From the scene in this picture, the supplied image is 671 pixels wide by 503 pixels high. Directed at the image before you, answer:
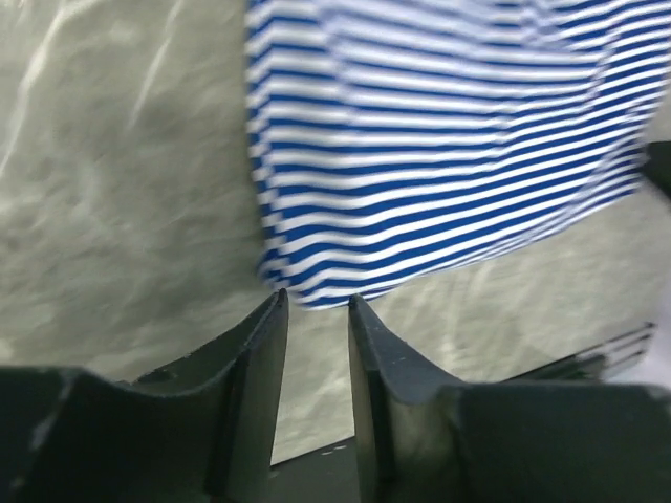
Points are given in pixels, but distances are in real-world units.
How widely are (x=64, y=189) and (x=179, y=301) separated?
6.3 cm

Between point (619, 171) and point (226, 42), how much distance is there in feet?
1.23

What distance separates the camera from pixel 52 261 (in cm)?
14.6

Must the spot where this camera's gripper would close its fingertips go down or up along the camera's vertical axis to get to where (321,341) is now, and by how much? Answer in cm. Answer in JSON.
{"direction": "down", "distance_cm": 3.2}

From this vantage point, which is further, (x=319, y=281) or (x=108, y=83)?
(x=319, y=281)

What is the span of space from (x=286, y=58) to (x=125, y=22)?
60mm

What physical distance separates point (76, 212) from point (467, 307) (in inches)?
10.36

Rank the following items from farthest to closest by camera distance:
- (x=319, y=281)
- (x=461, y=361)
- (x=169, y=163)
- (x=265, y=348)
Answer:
(x=461, y=361) → (x=319, y=281) → (x=169, y=163) → (x=265, y=348)

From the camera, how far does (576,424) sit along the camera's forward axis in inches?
1.23

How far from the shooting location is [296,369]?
23.2 cm

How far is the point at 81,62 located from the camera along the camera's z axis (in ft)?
0.43

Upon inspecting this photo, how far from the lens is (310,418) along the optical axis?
0.25m

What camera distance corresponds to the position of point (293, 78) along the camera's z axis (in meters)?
0.17

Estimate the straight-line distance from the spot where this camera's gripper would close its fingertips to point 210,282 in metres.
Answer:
0.06

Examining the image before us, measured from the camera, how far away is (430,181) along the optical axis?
0.791ft

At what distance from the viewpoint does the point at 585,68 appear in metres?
0.29

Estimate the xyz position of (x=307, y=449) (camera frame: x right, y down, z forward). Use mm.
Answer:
(-17, 125, 263)

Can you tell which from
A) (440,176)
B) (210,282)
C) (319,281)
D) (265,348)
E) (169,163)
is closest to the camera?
(265,348)

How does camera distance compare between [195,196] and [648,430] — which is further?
[195,196]

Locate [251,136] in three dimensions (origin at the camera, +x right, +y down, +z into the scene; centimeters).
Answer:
(-3.5, -4.9, 17.2)

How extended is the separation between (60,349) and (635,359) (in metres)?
0.80

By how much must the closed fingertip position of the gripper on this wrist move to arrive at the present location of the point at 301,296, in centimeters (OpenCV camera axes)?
(-1.1, 0.4, 6.4)

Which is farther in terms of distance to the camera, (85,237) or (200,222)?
(200,222)

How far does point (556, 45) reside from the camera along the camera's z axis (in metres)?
0.27

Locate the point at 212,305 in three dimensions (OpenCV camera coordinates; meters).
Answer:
(-0.056, 0.024, 0.188)

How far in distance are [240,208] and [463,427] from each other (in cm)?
16.1

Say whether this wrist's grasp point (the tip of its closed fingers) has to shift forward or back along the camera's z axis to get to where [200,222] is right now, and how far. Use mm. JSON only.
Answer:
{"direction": "forward", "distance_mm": 23}
